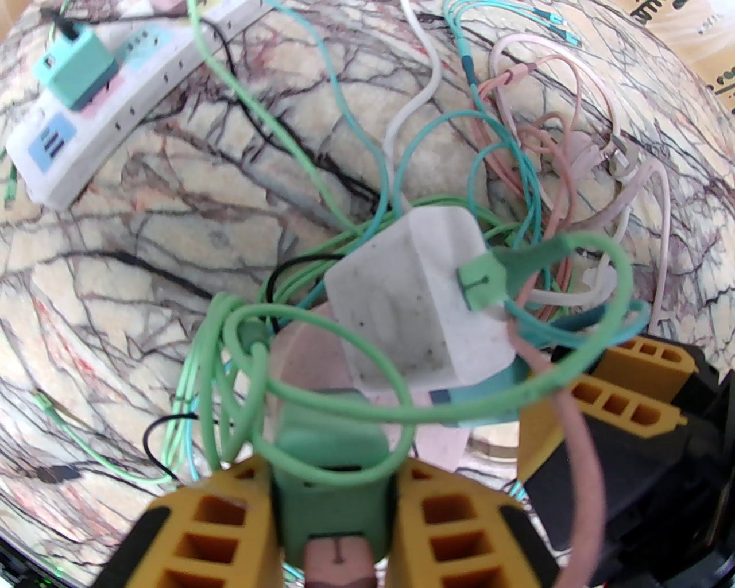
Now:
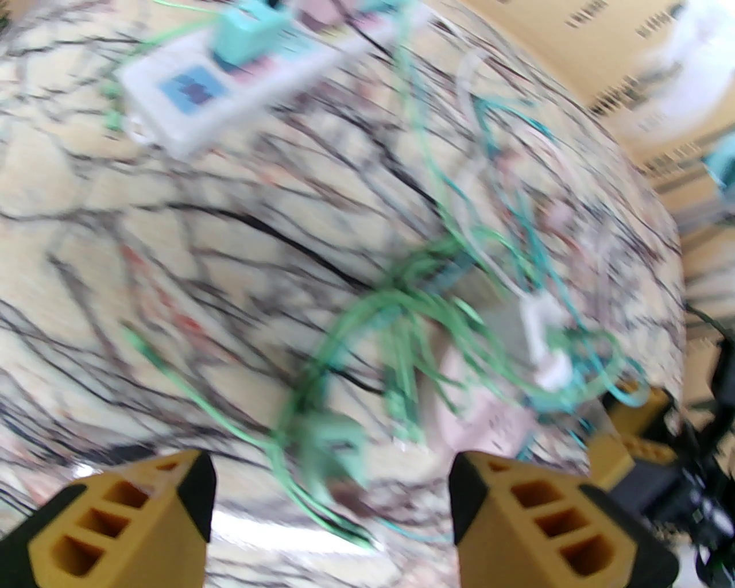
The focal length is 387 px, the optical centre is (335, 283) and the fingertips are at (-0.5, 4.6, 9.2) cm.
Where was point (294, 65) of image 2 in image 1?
[139, 71]
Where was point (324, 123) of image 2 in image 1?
[199, 118]
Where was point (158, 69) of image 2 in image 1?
[28, 131]
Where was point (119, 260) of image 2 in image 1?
[33, 313]
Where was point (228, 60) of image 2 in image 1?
[65, 103]
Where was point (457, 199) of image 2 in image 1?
[382, 164]
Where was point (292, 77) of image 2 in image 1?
[138, 87]
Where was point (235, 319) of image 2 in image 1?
[117, 360]
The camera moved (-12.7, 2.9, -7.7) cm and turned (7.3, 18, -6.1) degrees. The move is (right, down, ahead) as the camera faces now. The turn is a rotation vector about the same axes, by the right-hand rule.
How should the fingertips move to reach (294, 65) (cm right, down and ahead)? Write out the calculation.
Same point in image 1: (139, 71)
Lens distortion: too large to triangulate
Estimated depth ~ 22.9 cm
Right of the camera ~ -2.8 cm
Down from the camera ~ -14.8 cm
From the fingertips = (right, down, depth) - fingertips = (-2.8, -14.8, 22.9) - (-0.5, 4.6, 9.2) = (-2.3, -19.4, 13.7) cm
Is that point where the fingertips would close? no
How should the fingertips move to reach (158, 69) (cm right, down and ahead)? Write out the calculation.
Same point in image 1: (28, 131)
Lens distortion: too large to triangulate
Estimated depth ~ 19.1 cm
Right of the camera ~ -11.0 cm
Down from the camera ~ -13.3 cm
From the fingertips = (right, down, depth) - fingertips = (-11.0, -13.3, 19.1) - (-0.5, 4.6, 9.2) = (-10.5, -17.9, 9.9) cm
Is that point where the fingertips would close? no
